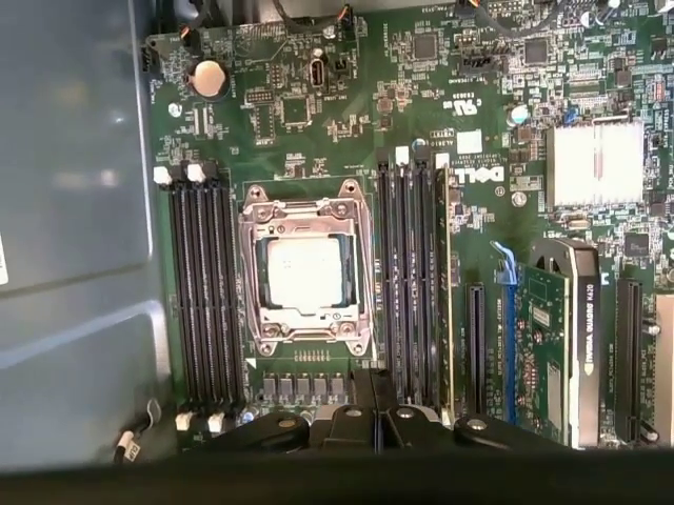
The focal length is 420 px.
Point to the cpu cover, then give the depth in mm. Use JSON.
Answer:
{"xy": [356, 264], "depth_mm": 238}

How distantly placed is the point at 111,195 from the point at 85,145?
28mm

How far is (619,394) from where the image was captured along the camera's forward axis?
0.754 ft

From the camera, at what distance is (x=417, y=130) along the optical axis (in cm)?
23.1

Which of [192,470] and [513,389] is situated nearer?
[192,470]

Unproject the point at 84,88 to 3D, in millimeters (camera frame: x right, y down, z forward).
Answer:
(-123, -82, 200)

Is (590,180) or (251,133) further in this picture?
(251,133)

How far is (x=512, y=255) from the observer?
217 mm

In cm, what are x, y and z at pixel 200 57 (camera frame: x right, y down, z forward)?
(-8.0, -11.7, 24.0)

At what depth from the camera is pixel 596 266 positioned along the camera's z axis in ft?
0.537

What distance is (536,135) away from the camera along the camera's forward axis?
22.4cm

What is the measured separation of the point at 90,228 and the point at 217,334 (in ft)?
0.310

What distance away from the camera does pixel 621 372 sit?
0.228 m

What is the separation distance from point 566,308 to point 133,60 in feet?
0.849

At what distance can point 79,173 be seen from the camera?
0.637ft

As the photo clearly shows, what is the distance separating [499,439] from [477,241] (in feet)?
0.422

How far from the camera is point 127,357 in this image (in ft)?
0.756

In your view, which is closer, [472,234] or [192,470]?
[192,470]
